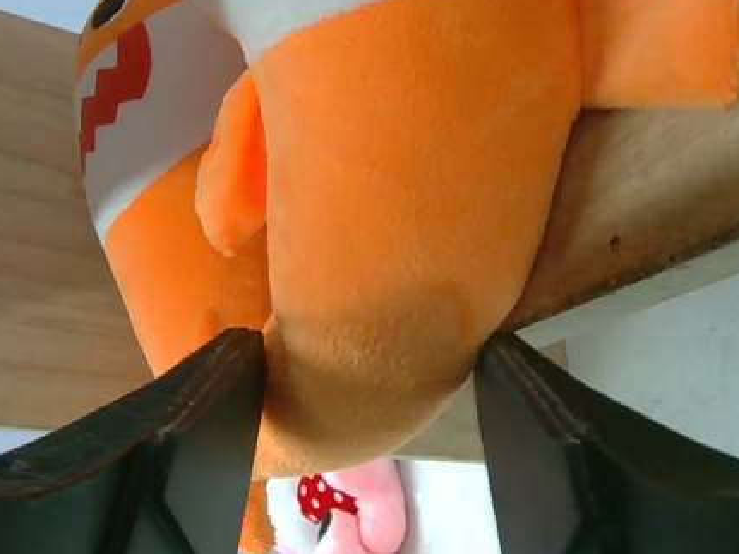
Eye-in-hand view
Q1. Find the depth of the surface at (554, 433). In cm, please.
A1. 8.9 cm

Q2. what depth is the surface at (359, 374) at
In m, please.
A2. 0.131 m

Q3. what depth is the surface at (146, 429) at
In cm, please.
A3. 8.8 cm

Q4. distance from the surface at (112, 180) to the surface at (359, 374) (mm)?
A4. 140 mm

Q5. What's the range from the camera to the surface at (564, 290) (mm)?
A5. 137 mm

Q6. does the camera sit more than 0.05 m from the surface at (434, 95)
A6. yes

